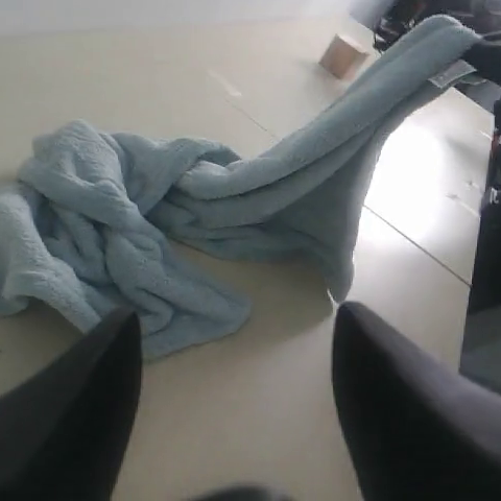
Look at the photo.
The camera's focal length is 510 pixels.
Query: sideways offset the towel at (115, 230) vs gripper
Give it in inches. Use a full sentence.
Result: Compared with the fingertips, the towel at (115, 230) sits off to the side by 4.2 in left.
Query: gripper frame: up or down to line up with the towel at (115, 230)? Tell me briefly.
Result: It's down.
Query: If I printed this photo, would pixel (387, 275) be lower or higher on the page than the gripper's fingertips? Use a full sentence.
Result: In the photo, pixel (387, 275) appears higher than the gripper's fingertips.
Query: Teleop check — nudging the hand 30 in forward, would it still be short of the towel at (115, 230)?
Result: no
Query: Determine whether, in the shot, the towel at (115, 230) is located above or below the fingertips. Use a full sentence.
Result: The towel at (115, 230) appears above the fingertips in the shot.
